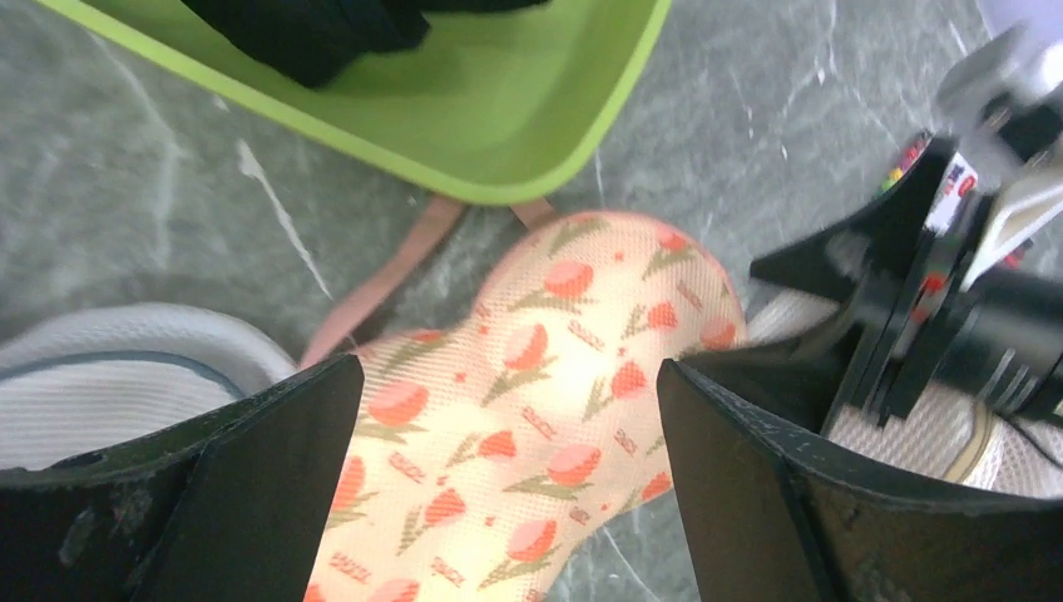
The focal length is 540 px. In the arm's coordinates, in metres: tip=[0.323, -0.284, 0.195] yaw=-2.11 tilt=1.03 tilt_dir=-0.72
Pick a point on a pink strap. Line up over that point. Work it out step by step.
Pink strap: pixel (436, 222)
Spot straight below the gripper: (443, 366)
Error right in the picture ≈ -0.002 m
Error up in the picture ≈ 0.086 m
Picture right, in the arm's axes = (cos(yaw), sin(yaw)) = (cos(-2.11), sin(-2.11)) = (-0.513, -0.858)
Picture up, in the arm's axes = (-sin(yaw), cos(yaw)) = (0.858, -0.513)
Move = error right · picture right + error up · picture up = -0.002 · (-0.513, -0.858) + 0.086 · (0.858, -0.513) = (0.075, -0.042) m
New position = tip + move = (0.323, -0.284) + (0.075, -0.042) = (0.398, -0.326) m
Length of the move = √(0.075² + (-0.042)²) = 0.086 m
Lined up to begin with (within 0.02 m)? 0.086 ≥ 0.02, so no
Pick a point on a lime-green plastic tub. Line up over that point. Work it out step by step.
Lime-green plastic tub: pixel (478, 113)
Spot straight below the gripper: (443, 366)
Error right in the picture ≈ 0.022 m
Error up in the picture ≈ 0.159 m
Picture right, in the arm's axes = (cos(yaw), sin(yaw)) = (cos(-2.11), sin(-2.11)) = (-0.513, -0.858)
Picture up, in the arm's axes = (-sin(yaw), cos(yaw)) = (0.858, -0.513)
Move = error right · picture right + error up · picture up = 0.022 · (-0.513, -0.858) + 0.159 · (0.858, -0.513) = (0.125, -0.100) m
New position = tip + move = (0.323, -0.284) + (0.125, -0.100) = (0.448, -0.384) m
Length of the move = √(0.125² + (-0.100)²) = 0.160 m
Lined up to begin with (within 0.02 m)? 0.160 ≥ 0.02, so no
